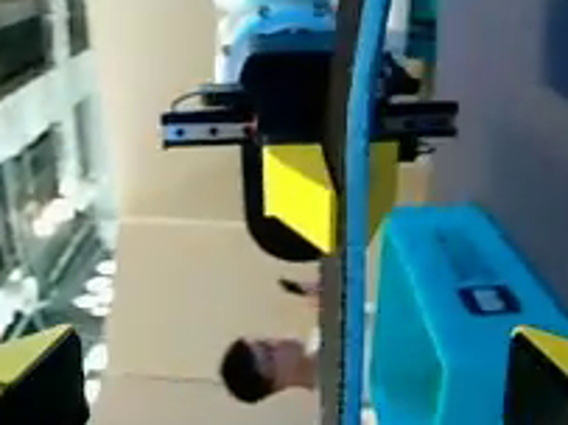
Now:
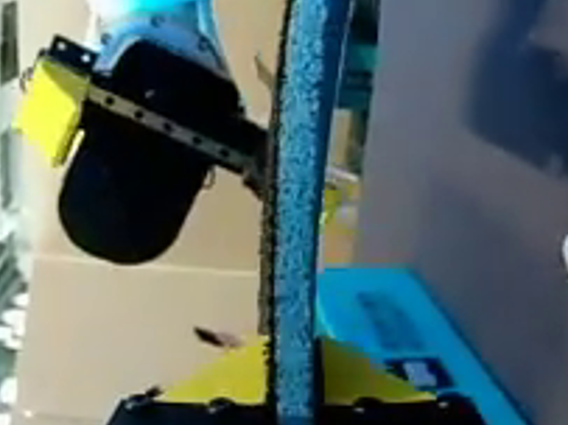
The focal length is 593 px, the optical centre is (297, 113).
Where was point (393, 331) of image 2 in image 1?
[465, 263]
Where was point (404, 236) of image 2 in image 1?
[473, 175]
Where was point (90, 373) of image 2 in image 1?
[178, 333]
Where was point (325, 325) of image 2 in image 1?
[402, 260]
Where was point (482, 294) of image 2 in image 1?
[545, 224]
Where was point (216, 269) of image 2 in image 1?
hidden
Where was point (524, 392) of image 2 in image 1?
out of view
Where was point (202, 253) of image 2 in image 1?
hidden
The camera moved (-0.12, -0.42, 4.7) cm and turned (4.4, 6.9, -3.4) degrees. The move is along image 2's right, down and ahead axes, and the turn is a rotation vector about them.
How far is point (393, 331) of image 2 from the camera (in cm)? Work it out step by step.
Same point in image 1: (465, 263)
Lens distortion: too large to triangulate
Depth by eye ≈ 58.3 cm
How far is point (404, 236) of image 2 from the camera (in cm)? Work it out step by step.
Same point in image 1: (473, 175)
Lens distortion: too large to triangulate
Depth by eye ≈ 80.1 cm
